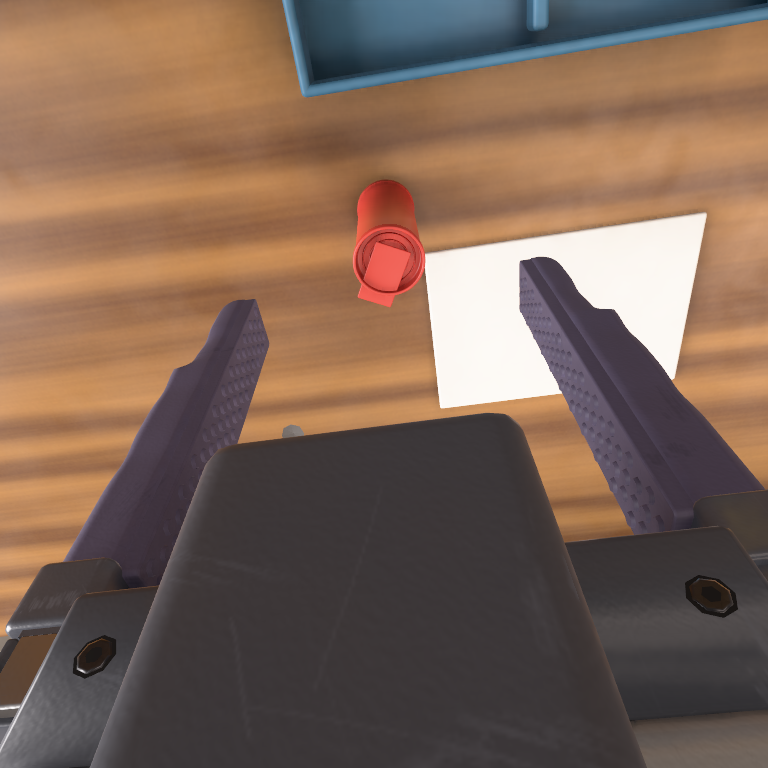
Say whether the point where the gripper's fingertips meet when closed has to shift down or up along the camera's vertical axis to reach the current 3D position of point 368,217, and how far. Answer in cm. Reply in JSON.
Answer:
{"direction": "up", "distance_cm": 4.1}

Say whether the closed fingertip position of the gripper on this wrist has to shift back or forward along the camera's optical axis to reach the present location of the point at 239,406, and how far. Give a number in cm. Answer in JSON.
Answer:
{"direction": "back", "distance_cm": 2.9}

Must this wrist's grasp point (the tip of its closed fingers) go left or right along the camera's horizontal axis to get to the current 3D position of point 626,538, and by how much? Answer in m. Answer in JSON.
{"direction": "right", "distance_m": 0.027}

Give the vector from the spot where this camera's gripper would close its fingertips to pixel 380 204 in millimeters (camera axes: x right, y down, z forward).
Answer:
(-3, -49, 52)

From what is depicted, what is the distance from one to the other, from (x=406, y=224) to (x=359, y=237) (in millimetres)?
19

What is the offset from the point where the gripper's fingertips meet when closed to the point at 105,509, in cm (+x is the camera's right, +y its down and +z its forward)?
(-5.1, 4.8, -7.3)

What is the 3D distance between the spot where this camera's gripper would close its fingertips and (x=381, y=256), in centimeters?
4.1

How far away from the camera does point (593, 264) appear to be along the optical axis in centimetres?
27.3

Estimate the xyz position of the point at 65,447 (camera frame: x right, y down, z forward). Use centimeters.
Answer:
(-20.5, 4.1, 34.0)

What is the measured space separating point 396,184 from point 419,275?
69mm

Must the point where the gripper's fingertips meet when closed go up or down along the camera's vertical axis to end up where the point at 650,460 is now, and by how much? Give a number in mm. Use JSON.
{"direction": "down", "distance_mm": 38}

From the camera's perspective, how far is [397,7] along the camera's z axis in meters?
0.20

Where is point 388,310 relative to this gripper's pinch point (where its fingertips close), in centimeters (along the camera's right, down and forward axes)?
(0.1, -1.5, 12.2)

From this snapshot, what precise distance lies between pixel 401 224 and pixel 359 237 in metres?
0.02

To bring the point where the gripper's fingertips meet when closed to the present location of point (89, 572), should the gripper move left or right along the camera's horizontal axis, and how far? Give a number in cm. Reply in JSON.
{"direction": "left", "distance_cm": 4.6}

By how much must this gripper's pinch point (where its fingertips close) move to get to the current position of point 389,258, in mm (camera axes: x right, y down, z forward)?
(1, -22, 34)

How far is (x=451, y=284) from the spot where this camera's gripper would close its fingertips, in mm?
119

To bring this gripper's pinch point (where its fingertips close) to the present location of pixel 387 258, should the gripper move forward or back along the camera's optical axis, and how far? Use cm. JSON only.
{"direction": "forward", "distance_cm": 3.4}

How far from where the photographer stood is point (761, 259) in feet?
0.90

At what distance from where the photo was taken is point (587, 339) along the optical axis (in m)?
0.12
